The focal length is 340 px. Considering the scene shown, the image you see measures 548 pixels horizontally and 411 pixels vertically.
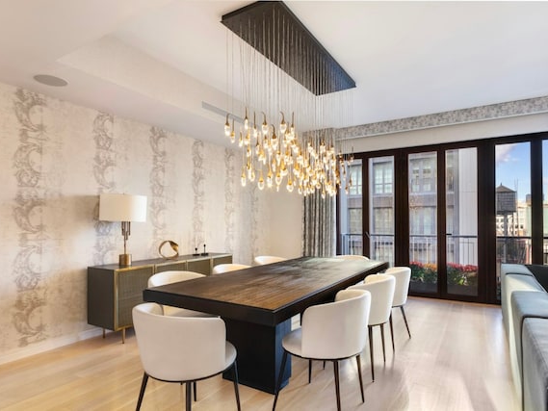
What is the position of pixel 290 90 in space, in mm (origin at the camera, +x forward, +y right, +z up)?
(4178, 200, 1398)

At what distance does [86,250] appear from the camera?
3577mm

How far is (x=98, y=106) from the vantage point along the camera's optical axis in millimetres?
3580

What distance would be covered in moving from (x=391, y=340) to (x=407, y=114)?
3.40 metres

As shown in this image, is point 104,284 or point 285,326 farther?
point 104,284

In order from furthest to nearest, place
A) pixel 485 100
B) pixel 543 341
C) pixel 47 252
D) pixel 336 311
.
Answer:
pixel 485 100
pixel 47 252
pixel 336 311
pixel 543 341

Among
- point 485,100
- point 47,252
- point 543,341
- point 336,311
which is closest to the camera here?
point 543,341

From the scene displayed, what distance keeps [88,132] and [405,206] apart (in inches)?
182

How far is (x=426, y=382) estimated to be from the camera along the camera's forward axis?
8.35ft

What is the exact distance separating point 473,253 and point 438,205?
2.81 ft

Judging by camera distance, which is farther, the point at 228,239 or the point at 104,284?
the point at 228,239

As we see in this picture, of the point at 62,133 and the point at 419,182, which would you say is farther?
the point at 419,182

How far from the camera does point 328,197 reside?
19.5 ft

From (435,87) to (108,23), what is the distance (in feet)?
11.8

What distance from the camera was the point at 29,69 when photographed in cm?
274

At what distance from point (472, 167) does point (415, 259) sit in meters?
1.63

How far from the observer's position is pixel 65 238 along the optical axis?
3398 millimetres

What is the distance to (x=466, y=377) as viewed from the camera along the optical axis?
8.62ft

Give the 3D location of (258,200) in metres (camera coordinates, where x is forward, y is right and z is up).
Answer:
(6.45, -0.29, 0.09)

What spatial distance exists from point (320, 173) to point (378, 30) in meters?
1.49

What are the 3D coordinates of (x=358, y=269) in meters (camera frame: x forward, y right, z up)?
(3.29, 0.81, -0.61)

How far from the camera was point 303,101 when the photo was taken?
14.9ft

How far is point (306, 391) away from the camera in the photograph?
2.43 meters
